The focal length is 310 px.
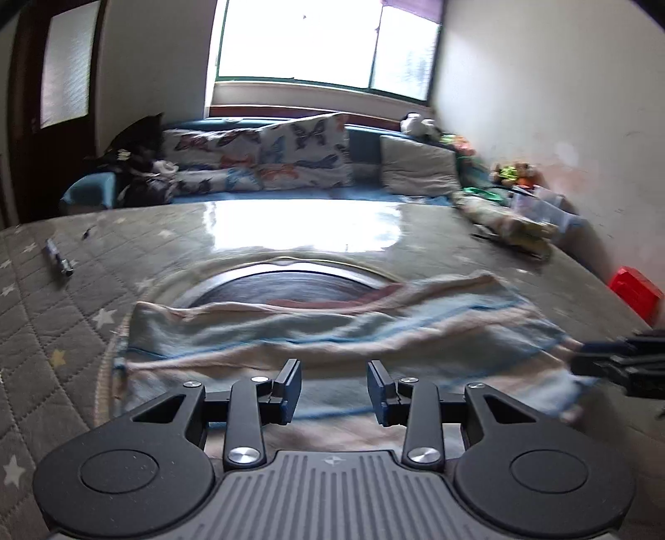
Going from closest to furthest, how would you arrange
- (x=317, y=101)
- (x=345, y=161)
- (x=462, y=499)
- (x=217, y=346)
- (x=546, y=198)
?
1. (x=462, y=499)
2. (x=217, y=346)
3. (x=546, y=198)
4. (x=345, y=161)
5. (x=317, y=101)

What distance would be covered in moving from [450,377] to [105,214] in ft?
1.73

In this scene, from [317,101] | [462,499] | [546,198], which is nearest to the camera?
[462,499]

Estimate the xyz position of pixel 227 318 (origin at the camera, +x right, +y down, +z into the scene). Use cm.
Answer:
(-7.8, 2.0, 21.8)

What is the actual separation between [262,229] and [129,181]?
3.961 ft

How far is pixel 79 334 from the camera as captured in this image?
0.19 meters

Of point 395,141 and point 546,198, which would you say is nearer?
point 546,198

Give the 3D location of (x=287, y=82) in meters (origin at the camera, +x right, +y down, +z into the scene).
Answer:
(-0.394, -1.760, 2.139)

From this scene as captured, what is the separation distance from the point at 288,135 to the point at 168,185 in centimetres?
77.3

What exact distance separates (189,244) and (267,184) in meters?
1.40

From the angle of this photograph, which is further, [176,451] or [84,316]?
[84,316]

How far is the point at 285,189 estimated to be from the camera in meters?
1.64

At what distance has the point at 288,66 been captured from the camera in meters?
2.15

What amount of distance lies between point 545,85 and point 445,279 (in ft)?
7.30

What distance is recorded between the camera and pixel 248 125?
163.6 cm

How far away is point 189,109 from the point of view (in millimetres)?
1534

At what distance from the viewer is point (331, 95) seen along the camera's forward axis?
2270mm

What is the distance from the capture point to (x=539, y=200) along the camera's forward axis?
1.45m

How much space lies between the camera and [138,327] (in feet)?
0.58

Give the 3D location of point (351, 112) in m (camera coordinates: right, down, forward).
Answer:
(0.151, -1.585, 2.388)

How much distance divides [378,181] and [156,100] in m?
1.60

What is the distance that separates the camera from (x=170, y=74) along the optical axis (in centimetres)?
134.6

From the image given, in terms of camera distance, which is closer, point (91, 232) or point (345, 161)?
point (91, 232)
